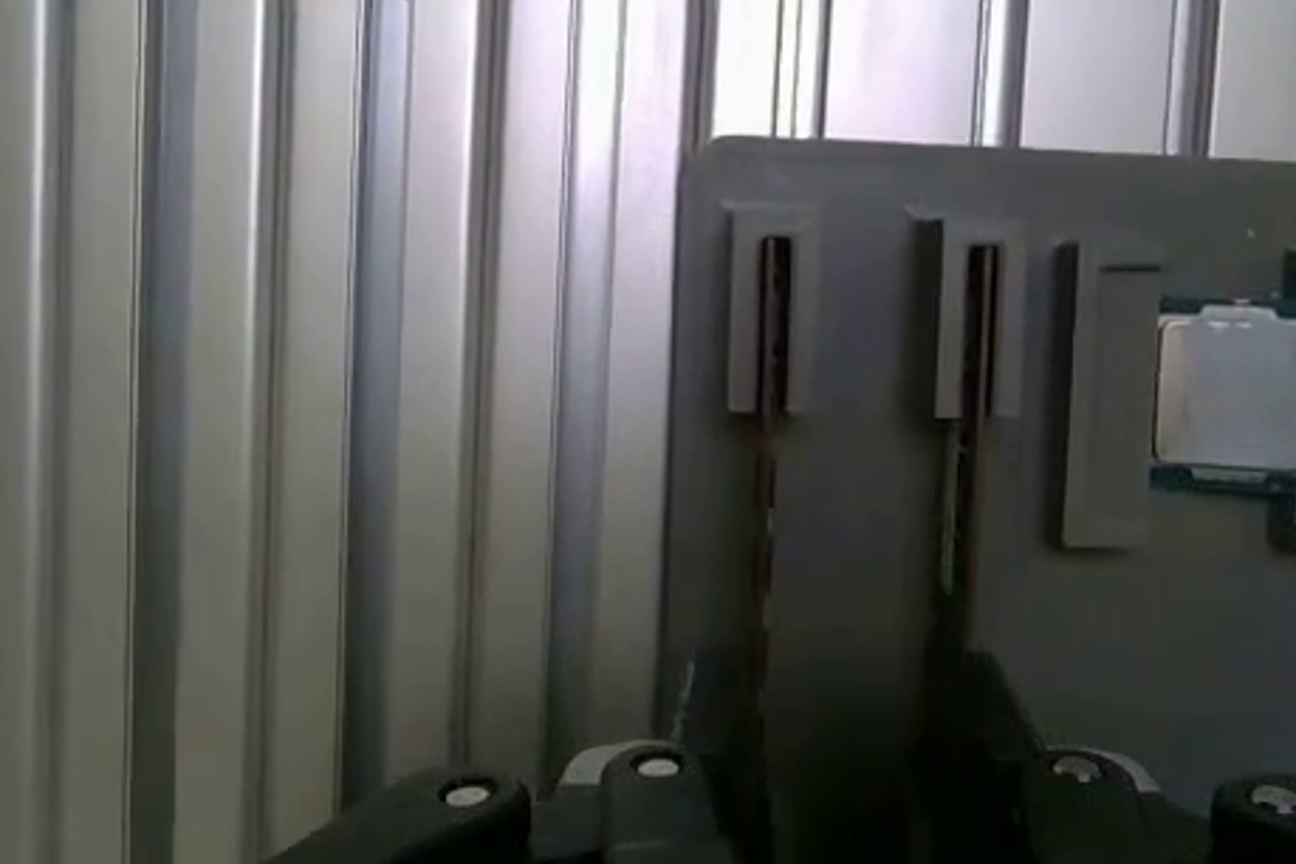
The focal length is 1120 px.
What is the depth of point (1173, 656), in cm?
22.1
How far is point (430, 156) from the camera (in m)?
0.21
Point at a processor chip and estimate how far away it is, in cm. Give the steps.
Location: (1249, 368)
Edges: (1241, 491), (1251, 302)
Size in the image = √((1251 - 1241)² + (491 - 302)²) = 189 px
True size ≈ 3.6 cm
Depth = focal length × true size / size in the image = 1120 × 3.6 / 189 = 21.3 cm
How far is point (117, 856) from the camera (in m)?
0.22
